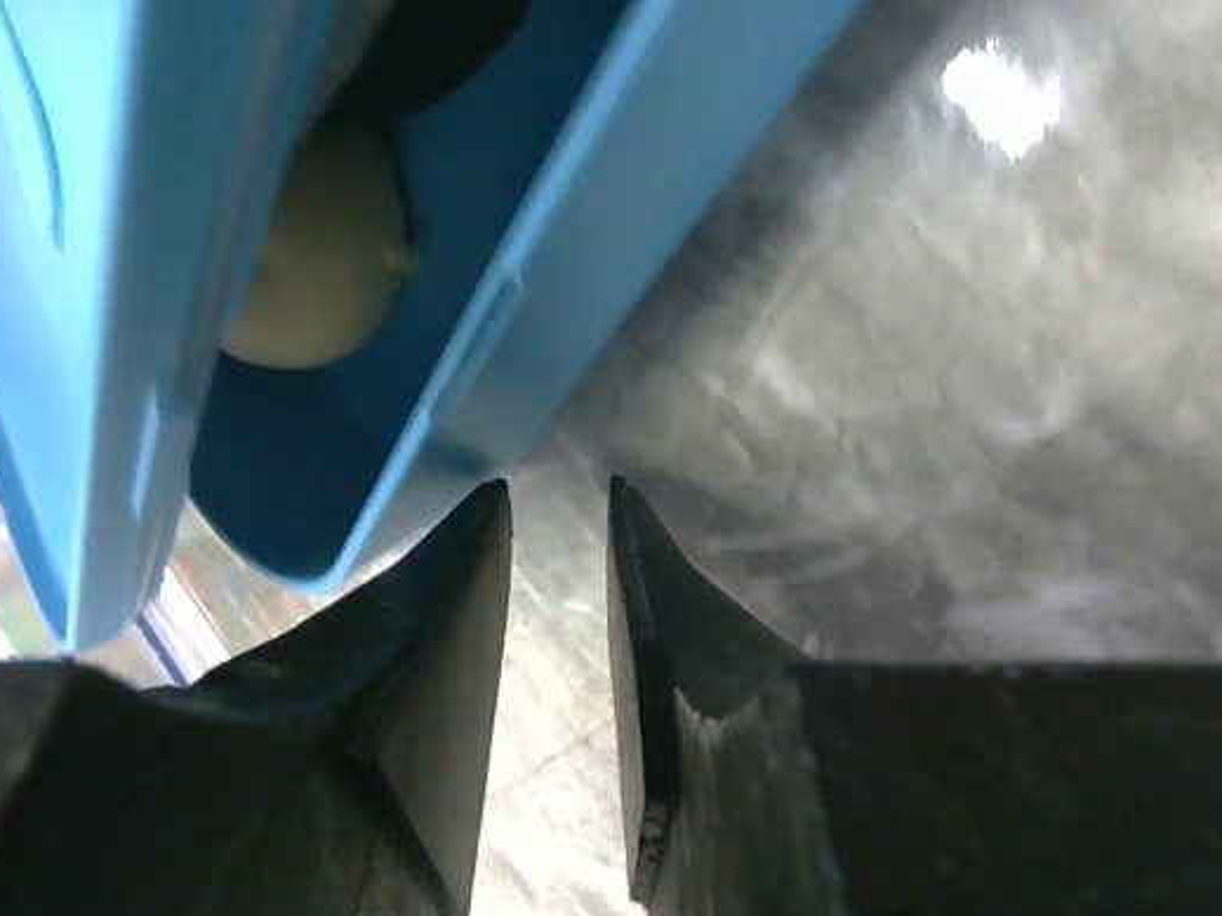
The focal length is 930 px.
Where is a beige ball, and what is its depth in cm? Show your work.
Pixel: (337, 264)
Endpoints: (294, 367), (380, 143)
Size in the image = √((380 - 294)² + (367 - 143)²) = 240 px
True size ≈ 4.2 cm
Depth = focal length × true size / size in the image = 930 × 4.2 / 240 = 16.3 cm
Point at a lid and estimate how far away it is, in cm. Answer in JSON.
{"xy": [149, 5], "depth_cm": 4.8}
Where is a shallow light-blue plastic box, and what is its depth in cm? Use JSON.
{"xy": [123, 114], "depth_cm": 5.4}
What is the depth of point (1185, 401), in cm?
9.1
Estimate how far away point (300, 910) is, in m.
0.06
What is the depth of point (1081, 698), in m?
0.03
